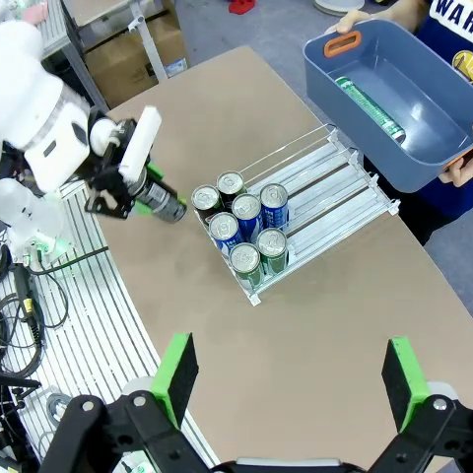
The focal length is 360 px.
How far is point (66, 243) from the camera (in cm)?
89.8
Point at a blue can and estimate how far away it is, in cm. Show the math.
Pixel: (224, 226)
Opposite edges: (215, 239), (238, 228)
Size in the image = √((238 − 215)² + (239 − 228)²) = 25 px
True size ≈ 4.4 cm
Distance from the camera = focal length × true size / size in the image = 360 × 4.4 / 25 = 63.4 cm
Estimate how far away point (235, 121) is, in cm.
85.8
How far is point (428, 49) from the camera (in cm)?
49.7
